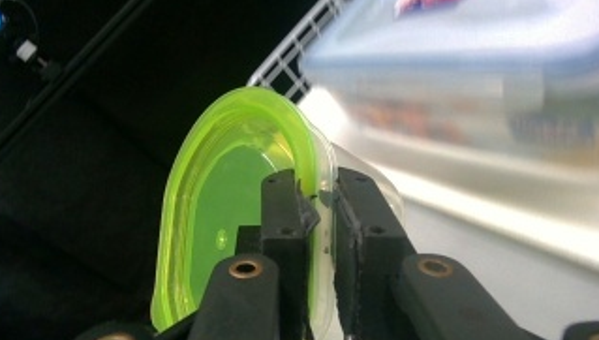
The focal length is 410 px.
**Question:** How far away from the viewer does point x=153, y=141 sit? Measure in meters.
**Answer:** 1.22

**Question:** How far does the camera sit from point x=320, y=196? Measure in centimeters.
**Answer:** 11

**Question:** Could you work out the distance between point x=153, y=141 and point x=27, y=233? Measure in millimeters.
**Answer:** 428

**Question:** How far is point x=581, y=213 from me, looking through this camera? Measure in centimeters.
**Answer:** 35

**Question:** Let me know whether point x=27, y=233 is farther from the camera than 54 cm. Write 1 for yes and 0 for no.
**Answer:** 1

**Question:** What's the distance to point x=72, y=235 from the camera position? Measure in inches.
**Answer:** 45

